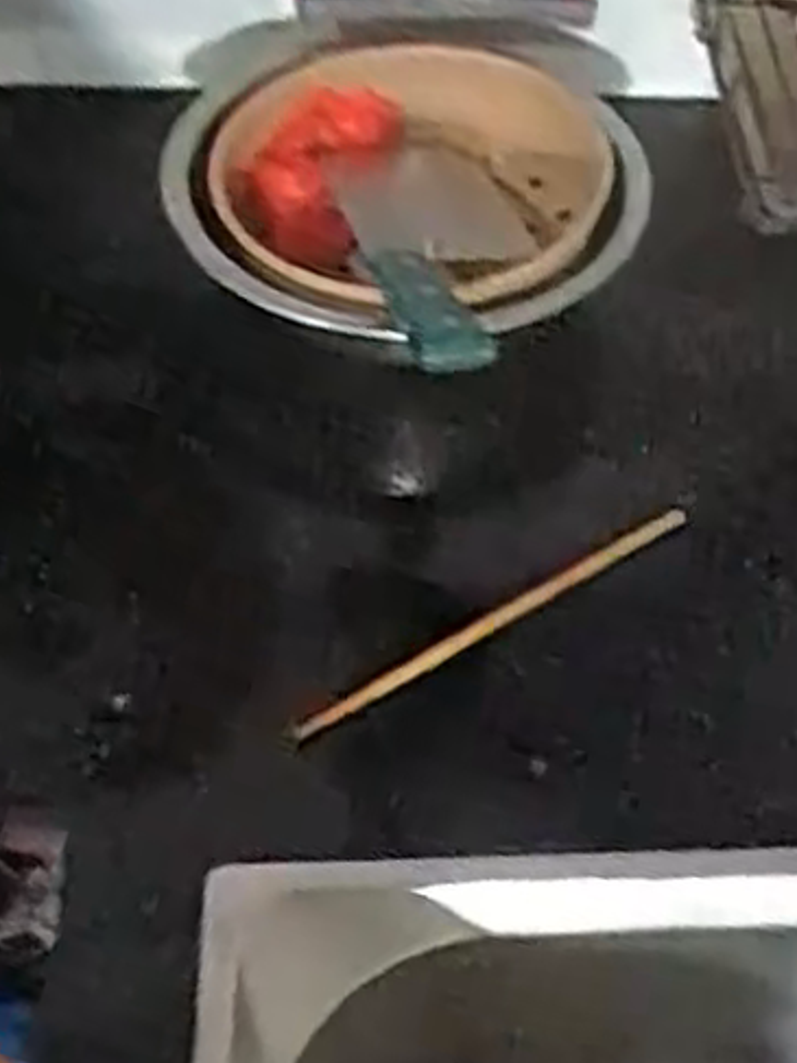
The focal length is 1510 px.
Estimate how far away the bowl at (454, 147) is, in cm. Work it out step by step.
Endpoints: (158, 190), (650, 190)
Physical size ≈ 27.3 cm
Apparent size = 650 − 158 = 492 px
Depth = focal length × physical size / apparent size = 1510 × 27.3 / 492 = 83.8 cm
